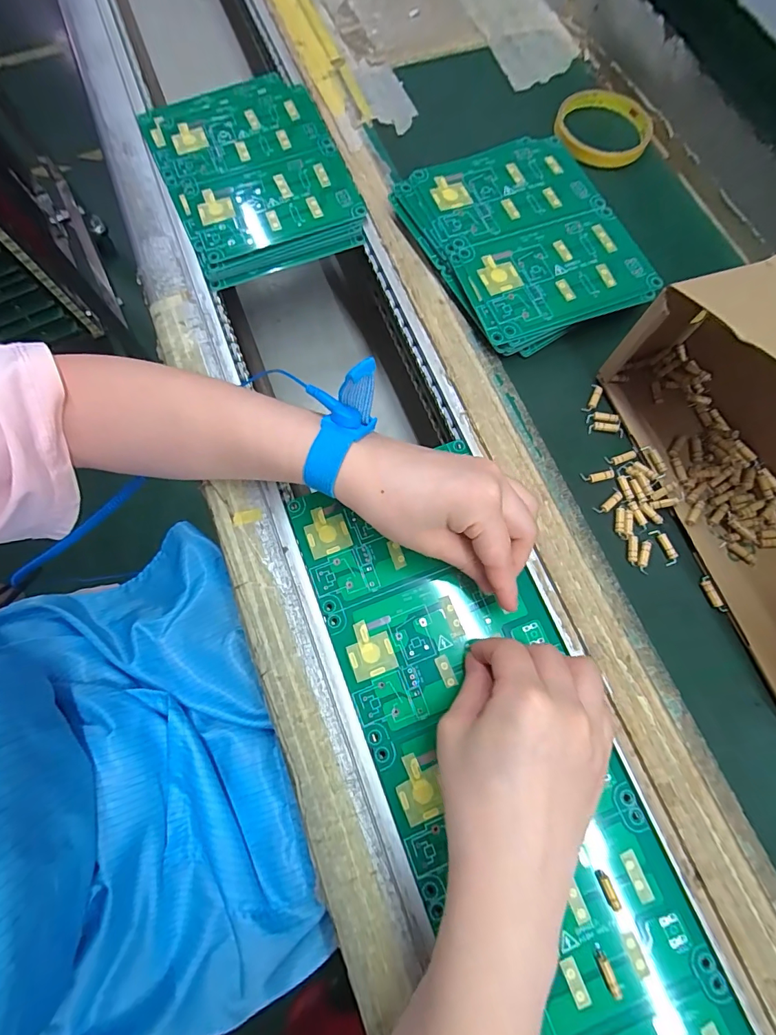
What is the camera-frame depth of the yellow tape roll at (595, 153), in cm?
38.8
